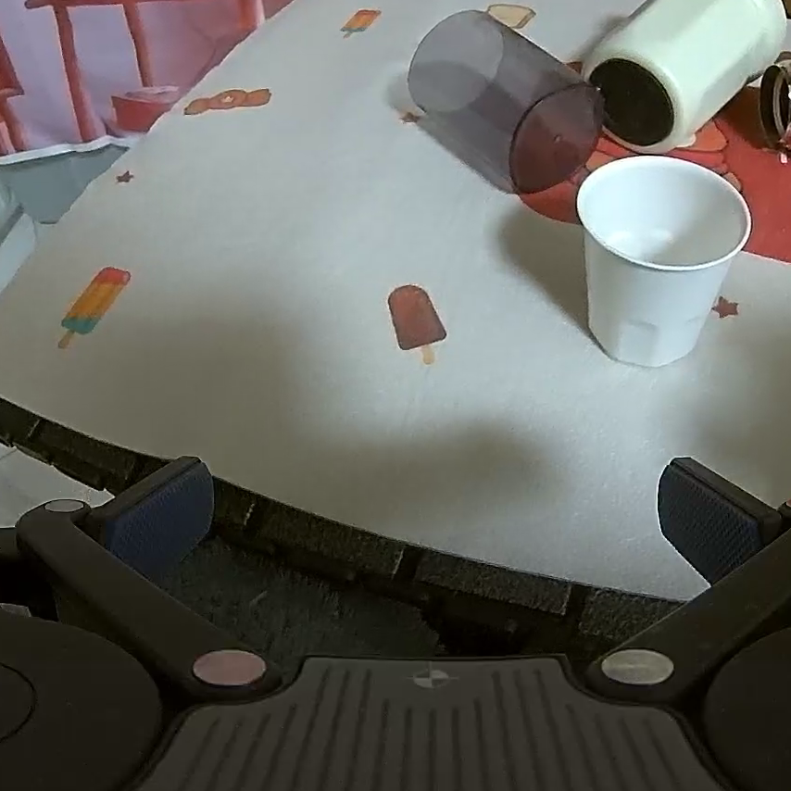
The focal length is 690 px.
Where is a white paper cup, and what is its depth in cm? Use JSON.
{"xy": [665, 225], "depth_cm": 27.7}
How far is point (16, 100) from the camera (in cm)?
93.1
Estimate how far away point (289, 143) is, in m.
0.41
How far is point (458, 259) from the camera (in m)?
0.33
